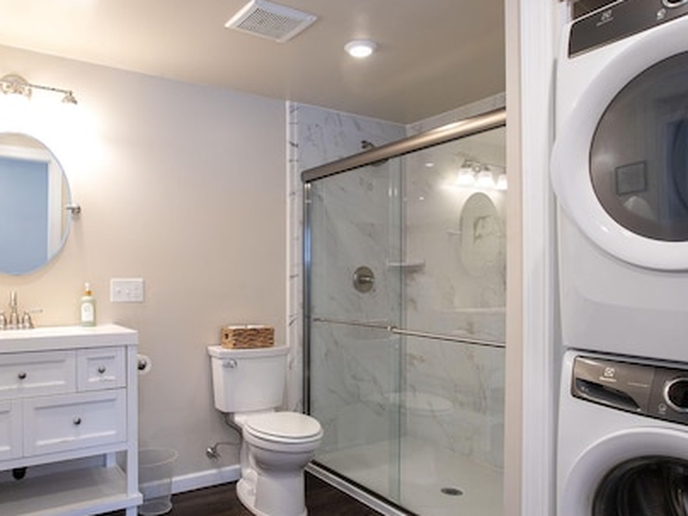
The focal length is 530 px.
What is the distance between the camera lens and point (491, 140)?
7.53 ft

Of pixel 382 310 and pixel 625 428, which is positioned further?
pixel 382 310

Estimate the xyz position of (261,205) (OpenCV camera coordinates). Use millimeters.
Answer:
(-496, -306, 3089)

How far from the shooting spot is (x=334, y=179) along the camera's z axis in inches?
122

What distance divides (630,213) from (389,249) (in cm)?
173

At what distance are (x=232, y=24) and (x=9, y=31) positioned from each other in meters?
0.97

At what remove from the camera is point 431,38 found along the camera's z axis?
238 centimetres

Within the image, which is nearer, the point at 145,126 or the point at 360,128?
the point at 145,126

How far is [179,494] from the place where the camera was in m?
2.66

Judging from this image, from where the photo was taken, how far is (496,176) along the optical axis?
8.00 ft

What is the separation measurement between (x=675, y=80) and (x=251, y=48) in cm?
175

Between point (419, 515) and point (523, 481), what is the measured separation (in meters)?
0.94

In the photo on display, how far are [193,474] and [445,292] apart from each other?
1.68m

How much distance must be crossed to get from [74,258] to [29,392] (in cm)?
74

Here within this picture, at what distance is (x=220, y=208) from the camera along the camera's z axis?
115 inches

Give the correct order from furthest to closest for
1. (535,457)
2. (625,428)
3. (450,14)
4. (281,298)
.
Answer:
(281,298)
(450,14)
(535,457)
(625,428)

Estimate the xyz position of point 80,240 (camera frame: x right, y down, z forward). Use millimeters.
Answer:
(-1290, -81, 2481)

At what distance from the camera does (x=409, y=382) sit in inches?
113

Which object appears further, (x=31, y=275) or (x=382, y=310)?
(x=382, y=310)

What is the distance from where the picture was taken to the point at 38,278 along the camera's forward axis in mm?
2364

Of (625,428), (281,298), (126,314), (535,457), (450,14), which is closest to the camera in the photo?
(625,428)

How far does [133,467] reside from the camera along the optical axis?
7.05 feet

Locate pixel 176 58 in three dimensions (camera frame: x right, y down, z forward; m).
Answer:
(-0.81, -0.95, 2.51)
